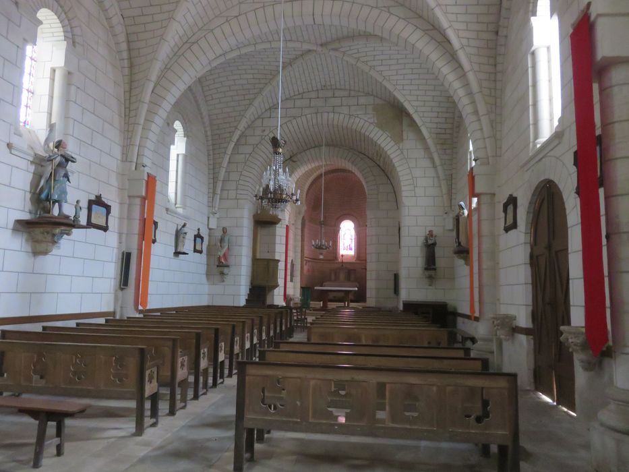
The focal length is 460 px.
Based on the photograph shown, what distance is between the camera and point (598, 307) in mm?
3811

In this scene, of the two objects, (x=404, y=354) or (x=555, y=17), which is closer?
(x=404, y=354)

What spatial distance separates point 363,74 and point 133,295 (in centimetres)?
841

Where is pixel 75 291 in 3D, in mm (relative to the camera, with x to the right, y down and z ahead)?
(-4037, 941, 7785)

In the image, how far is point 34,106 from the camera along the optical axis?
7426 millimetres

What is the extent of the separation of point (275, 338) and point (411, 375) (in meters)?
6.80

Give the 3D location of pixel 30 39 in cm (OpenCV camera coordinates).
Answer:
(-417, -288, 675)

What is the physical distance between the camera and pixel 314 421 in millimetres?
3287

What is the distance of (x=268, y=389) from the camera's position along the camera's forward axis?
133 inches

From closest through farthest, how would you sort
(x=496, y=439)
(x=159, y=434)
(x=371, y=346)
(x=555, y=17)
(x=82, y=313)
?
1. (x=496, y=439)
2. (x=159, y=434)
3. (x=371, y=346)
4. (x=555, y=17)
5. (x=82, y=313)

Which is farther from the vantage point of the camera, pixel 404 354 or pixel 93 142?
pixel 93 142

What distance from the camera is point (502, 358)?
7648mm

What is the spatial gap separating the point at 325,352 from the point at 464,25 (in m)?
6.99

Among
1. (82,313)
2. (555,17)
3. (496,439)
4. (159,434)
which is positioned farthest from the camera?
(82,313)

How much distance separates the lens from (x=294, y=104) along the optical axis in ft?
47.1

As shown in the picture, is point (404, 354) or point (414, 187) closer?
point (404, 354)

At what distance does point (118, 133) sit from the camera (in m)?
9.14

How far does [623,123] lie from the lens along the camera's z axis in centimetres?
366

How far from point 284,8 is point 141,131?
3.84m

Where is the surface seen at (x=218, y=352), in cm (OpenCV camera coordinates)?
(-124, 151, 596)

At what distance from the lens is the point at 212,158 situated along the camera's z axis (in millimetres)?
13797

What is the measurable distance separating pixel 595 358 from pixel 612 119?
2199 mm

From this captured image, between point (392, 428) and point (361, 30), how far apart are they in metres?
9.64
